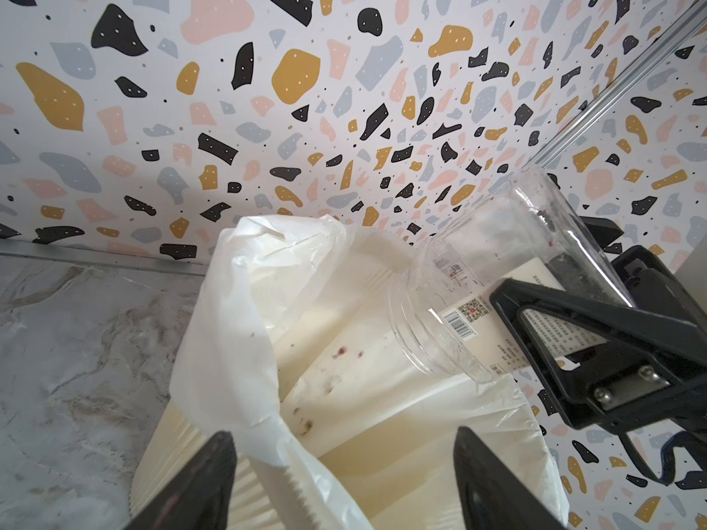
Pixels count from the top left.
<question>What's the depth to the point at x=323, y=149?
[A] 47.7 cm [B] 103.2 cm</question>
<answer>[A] 47.7 cm</answer>
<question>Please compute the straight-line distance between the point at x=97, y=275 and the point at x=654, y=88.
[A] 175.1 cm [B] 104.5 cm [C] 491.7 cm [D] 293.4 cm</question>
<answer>[B] 104.5 cm</answer>
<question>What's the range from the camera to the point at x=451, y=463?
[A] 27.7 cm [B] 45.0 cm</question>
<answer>[A] 27.7 cm</answer>
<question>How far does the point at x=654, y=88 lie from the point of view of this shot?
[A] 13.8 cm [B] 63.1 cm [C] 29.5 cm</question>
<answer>[B] 63.1 cm</answer>
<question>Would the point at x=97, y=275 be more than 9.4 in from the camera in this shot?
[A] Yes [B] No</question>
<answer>[A] Yes</answer>
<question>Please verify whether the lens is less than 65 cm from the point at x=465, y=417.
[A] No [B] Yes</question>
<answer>[B] Yes</answer>
